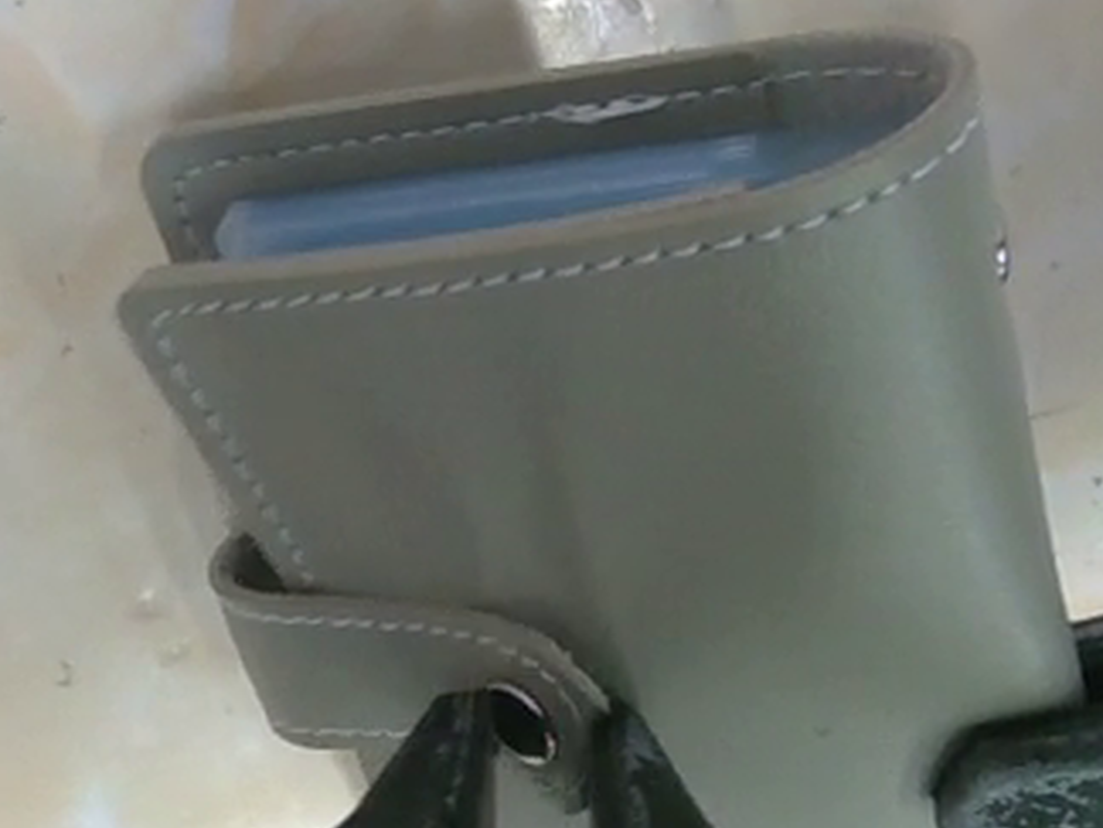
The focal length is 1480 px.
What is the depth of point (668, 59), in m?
0.118
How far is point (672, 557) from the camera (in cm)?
12.7
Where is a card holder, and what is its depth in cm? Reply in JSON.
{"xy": [614, 444], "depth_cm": 12.0}
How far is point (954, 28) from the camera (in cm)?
16.6
